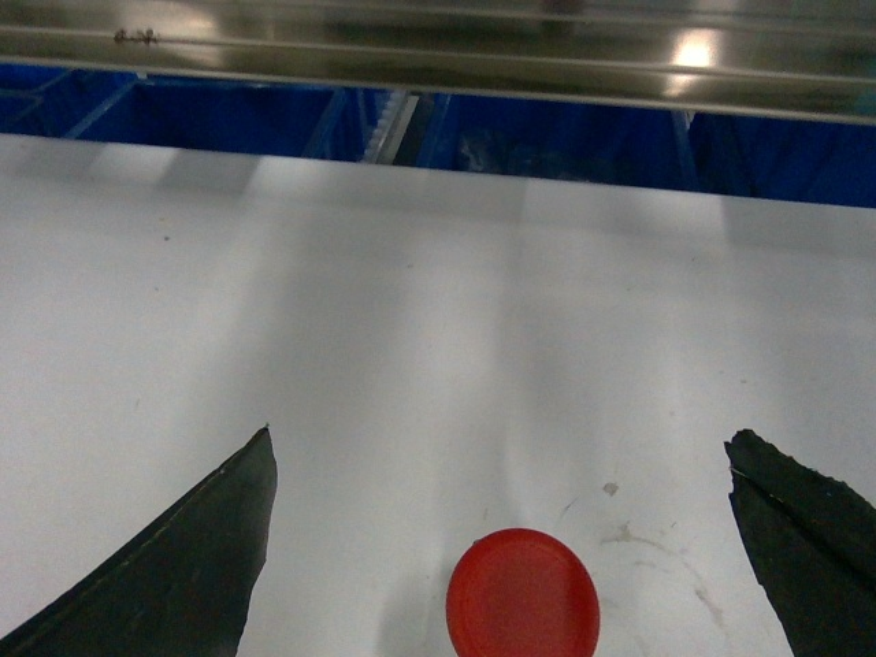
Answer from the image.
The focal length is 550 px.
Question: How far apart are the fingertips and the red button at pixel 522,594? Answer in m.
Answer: 0.054 metres away.

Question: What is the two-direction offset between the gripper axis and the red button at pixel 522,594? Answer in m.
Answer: It's 0.010 metres to the right and 0.052 metres down.

